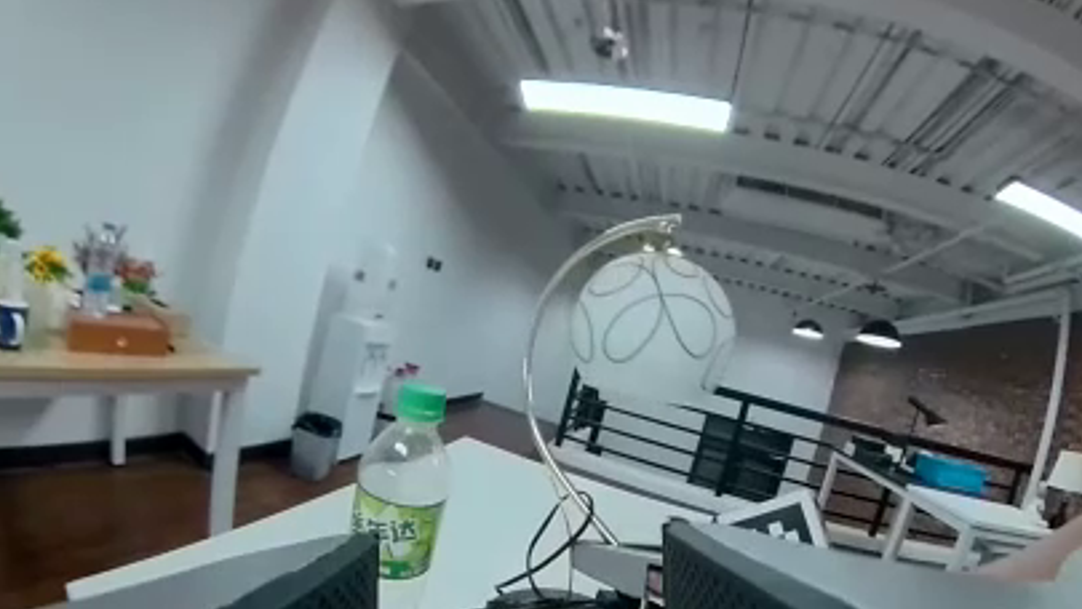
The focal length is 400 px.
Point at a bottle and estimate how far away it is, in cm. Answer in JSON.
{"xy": [394, 490], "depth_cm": 23.0}
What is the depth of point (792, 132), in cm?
268.8
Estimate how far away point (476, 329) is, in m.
4.779
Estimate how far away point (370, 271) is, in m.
2.313
